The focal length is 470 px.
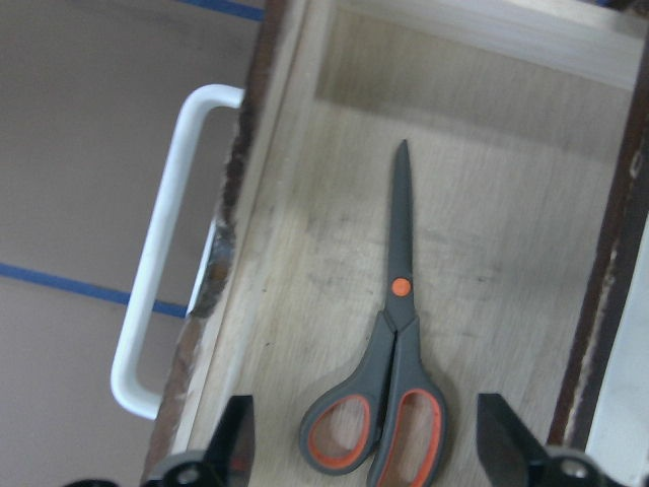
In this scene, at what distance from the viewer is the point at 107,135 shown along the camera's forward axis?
369 mm

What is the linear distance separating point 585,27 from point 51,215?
0.38m

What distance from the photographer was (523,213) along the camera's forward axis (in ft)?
0.85

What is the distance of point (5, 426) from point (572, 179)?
0.45 meters

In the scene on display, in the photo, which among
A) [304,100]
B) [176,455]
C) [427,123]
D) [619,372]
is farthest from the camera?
[427,123]

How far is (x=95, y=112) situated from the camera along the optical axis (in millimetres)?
367

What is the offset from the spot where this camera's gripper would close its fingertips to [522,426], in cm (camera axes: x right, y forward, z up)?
(4.1, -3.2, 0.8)

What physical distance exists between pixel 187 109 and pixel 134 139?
0.17 m

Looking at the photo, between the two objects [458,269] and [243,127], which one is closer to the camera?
[243,127]

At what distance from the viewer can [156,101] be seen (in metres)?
0.37

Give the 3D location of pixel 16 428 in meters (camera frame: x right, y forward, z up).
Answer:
(-0.252, 0.376, -0.150)

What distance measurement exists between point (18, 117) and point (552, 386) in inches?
16.55

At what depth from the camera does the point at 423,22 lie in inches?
9.75

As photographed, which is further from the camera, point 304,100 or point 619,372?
point 304,100

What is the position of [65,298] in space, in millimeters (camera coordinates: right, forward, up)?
(-210, 373, -45)

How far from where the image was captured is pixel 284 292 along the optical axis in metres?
0.26

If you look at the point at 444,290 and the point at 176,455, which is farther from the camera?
the point at 444,290

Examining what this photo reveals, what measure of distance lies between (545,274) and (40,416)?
391 mm

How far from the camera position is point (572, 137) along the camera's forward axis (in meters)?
0.26

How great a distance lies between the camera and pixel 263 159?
21.4 cm

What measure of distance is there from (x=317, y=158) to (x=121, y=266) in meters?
0.21

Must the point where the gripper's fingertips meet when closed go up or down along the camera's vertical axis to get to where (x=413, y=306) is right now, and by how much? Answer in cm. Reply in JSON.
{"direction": "up", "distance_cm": 2.3}

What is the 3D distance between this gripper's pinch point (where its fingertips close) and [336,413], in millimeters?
110

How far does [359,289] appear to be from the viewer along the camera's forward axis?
26.2 centimetres

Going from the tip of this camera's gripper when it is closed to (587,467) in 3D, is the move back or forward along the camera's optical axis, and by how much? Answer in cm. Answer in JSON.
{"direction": "back", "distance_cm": 5.4}

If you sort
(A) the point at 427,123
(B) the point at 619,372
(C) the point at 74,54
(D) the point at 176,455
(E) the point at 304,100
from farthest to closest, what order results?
(C) the point at 74,54 → (A) the point at 427,123 → (E) the point at 304,100 → (D) the point at 176,455 → (B) the point at 619,372

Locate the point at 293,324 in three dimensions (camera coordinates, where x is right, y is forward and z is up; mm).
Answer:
(-20, 263, -46)
